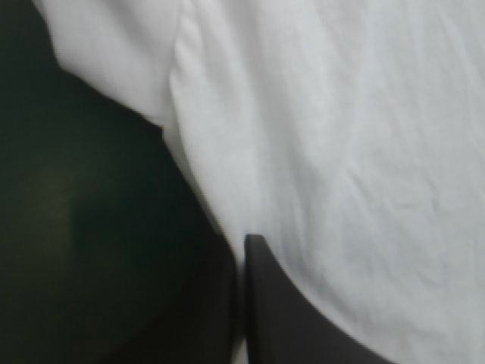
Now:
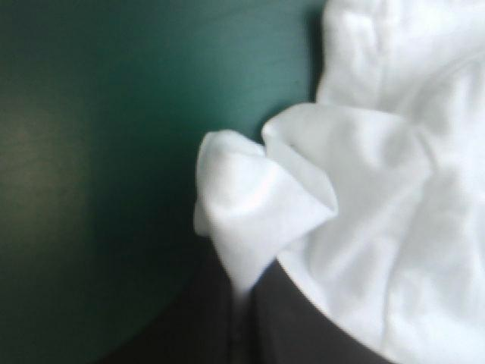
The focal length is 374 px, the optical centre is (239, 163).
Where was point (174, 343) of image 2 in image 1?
on the gripper
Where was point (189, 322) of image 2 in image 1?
on the gripper
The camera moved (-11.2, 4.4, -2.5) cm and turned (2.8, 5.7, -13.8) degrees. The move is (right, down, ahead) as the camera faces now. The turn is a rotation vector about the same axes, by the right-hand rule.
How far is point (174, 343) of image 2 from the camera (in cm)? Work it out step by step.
In image 1: it moves with the camera, so can't triangulate
Depth by eye ≈ 6.3 cm
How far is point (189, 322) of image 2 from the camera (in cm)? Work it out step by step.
In image 1: it moves with the camera, so can't triangulate
Depth by eye ≈ 7.1 cm
